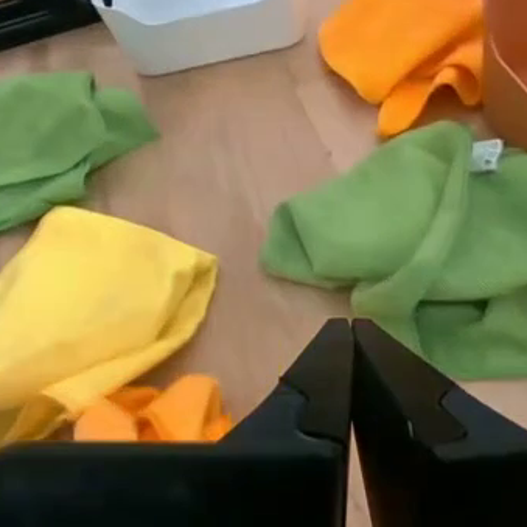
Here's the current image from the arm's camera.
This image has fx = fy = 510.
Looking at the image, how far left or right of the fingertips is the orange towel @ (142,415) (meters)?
0.096 m to the left
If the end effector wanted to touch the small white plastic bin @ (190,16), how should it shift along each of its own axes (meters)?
0.113 m to the left; 0.092 m up; 0.390 m forward
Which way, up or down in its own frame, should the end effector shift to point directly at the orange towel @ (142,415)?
down
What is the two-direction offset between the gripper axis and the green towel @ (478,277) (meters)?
0.087 m to the right; 0.060 m down
